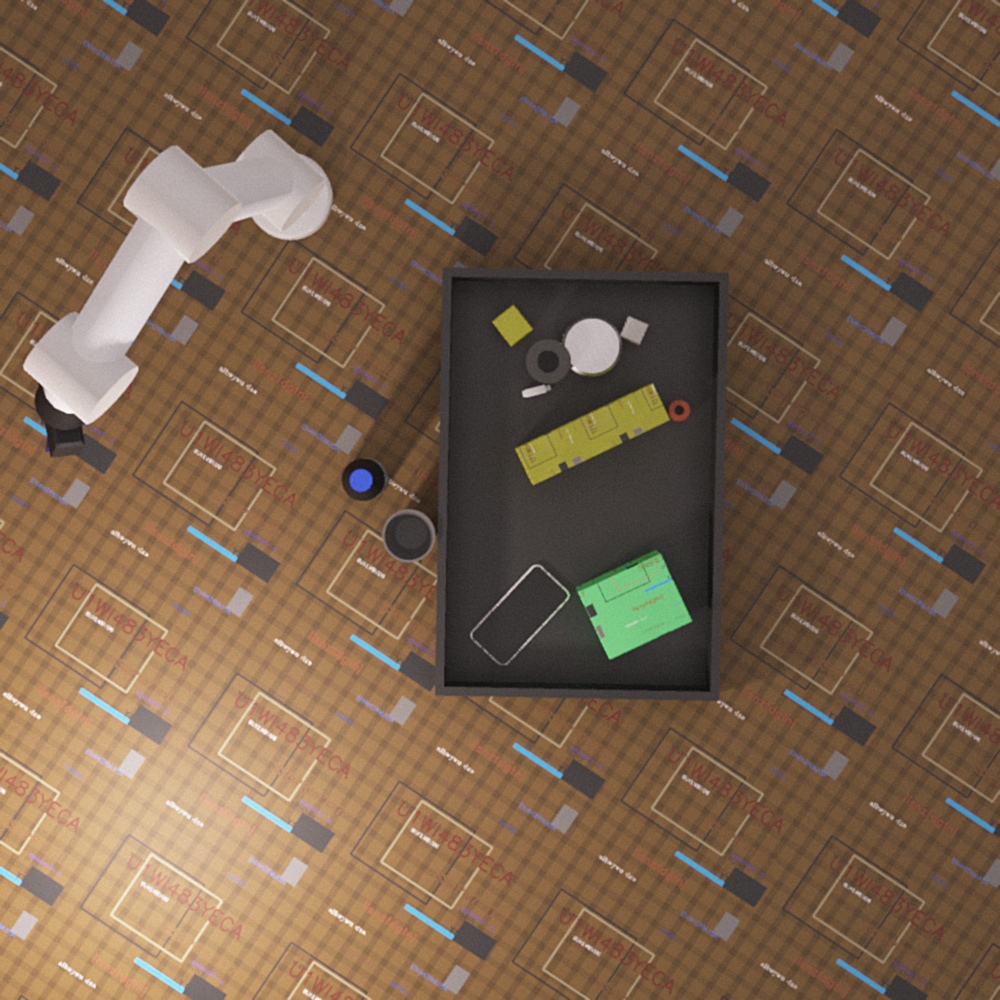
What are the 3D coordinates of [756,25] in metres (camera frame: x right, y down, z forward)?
(0.366, -0.678, 2.912)

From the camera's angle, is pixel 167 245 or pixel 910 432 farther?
pixel 910 432

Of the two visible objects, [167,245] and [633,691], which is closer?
[167,245]

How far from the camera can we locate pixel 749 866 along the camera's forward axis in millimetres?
2947

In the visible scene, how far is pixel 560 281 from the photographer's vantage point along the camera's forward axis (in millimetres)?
2897

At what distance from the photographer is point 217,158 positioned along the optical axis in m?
2.92

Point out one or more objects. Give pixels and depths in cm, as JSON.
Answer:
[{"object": "box", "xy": [592, 434], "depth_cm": 276.0}, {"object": "cup", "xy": [408, 535], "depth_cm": 292.8}]

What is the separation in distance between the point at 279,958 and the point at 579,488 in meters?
0.81

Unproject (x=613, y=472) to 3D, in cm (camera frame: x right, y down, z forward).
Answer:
(16.3, -3.9, 292.7)

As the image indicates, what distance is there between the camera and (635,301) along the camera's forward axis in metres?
2.92

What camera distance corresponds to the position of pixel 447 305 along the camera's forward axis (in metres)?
2.85

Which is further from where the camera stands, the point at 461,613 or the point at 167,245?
the point at 461,613

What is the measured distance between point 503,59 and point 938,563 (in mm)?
955

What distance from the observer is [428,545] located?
9.428 ft

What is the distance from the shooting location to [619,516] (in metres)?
2.93

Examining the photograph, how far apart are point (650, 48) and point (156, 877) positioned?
1.39 m

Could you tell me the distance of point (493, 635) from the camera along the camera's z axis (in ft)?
9.60

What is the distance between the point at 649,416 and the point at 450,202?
0.45 m
